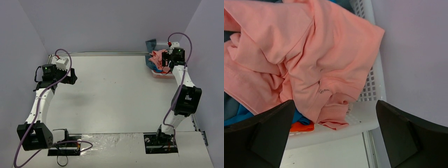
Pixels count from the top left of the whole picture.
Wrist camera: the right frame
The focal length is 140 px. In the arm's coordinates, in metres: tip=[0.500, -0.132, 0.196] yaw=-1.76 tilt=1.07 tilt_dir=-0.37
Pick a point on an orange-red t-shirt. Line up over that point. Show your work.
Orange-red t-shirt: pixel (301, 127)
Going straight down, the gripper lands at: (318, 105)
Offset right in the image: about -0.027 m
Offset up in the image: about -0.037 m
Image right, in the arm's axes = (cos(yaw), sin(yaw)) = (cos(-1.76), sin(-1.76)) = (-0.188, -0.982)
Image up, in the arm's axes = (-sin(yaw), cos(yaw)) = (0.982, -0.188)
Move = offset right * image right + offset up * image up = -0.027 * (-0.188, -0.982) + (-0.037) * (0.982, -0.188) = (-0.031, 0.033) m
Target = tip + move = (0.500, -0.132) + (-0.031, 0.033) = (0.469, -0.099) m
Length of the move = sqrt((-0.031)^2 + 0.033^2) = 0.045 m
Lined up before moving (within 0.02 m)? 0.045 >= 0.02, so no
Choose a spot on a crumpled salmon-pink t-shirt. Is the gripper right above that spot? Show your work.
Crumpled salmon-pink t-shirt: pixel (315, 52)
Going straight down, the gripper lands at: (318, 105)
Offset right in the image: about -0.014 m
Offset up in the image: about 0.078 m
Image right, in the arm's axes = (cos(yaw), sin(yaw)) = (cos(-1.76), sin(-1.76)) = (-0.188, -0.982)
Image up, in the arm's axes = (-sin(yaw), cos(yaw)) = (0.982, -0.188)
Move = offset right * image right + offset up * image up = -0.014 * (-0.188, -0.982) + 0.078 * (0.982, -0.188) = (0.079, -0.001) m
Target = tip + move = (0.500, -0.132) + (0.079, -0.001) = (0.579, -0.133) m
Length of the move = sqrt(0.079^2 + (-0.001)^2) = 0.079 m
Lined up (within 0.02 m)? 0.079 >= 0.02, so no
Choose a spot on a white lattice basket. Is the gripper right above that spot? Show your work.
White lattice basket: pixel (371, 115)
Going straight down, the gripper lands at: (318, 105)
Offset right in the image: about 0.115 m
Offset up in the image: about -0.020 m
Image right, in the arm's axes = (cos(yaw), sin(yaw)) = (cos(-1.76), sin(-1.76)) = (-0.188, -0.982)
Image up, in the arm's axes = (-sin(yaw), cos(yaw)) = (0.982, -0.188)
Move = offset right * image right + offset up * image up = 0.115 * (-0.188, -0.982) + (-0.020) * (0.982, -0.188) = (-0.041, -0.109) m
Target = tip + move = (0.500, -0.132) + (-0.041, -0.109) = (0.459, -0.241) m
Length of the move = sqrt((-0.041)^2 + (-0.109)^2) = 0.116 m
Lined up (within 0.02 m)? 0.116 >= 0.02, so no
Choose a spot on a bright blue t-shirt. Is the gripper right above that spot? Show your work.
Bright blue t-shirt: pixel (241, 113)
Going straight down, the gripper lands at: (318, 105)
Offset right in the image: about -0.106 m
Offset up in the image: about -0.012 m
Image right, in the arm's axes = (cos(yaw), sin(yaw)) = (cos(-1.76), sin(-1.76)) = (-0.188, -0.982)
Image up, in the arm's axes = (-sin(yaw), cos(yaw)) = (0.982, -0.188)
Move = offset right * image right + offset up * image up = -0.106 * (-0.188, -0.982) + (-0.012) * (0.982, -0.188) = (0.008, 0.106) m
Target = tip + move = (0.500, -0.132) + (0.008, 0.106) = (0.508, -0.026) m
Length of the move = sqrt(0.008^2 + 0.106^2) = 0.106 m
Lined up (within 0.02 m)? 0.106 >= 0.02, so no
